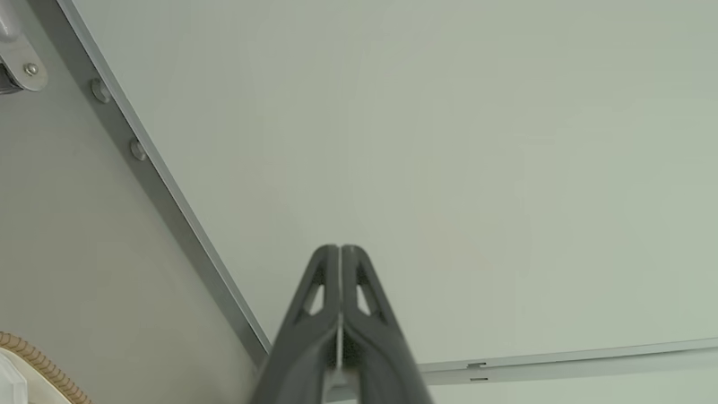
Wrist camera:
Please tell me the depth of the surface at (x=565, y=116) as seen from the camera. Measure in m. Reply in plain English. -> The surface at (x=565, y=116) sits about 0.574 metres away.
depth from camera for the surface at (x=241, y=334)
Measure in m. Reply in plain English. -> That's 0.924 metres.
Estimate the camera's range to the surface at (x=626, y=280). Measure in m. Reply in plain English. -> Depth: 0.710 metres.
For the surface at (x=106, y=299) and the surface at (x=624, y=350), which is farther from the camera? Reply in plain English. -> The surface at (x=624, y=350) is the farther one.
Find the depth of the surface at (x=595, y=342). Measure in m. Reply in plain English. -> 0.796 metres from the camera.
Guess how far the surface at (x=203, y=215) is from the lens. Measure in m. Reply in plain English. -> It's roughly 0.716 metres from the lens.
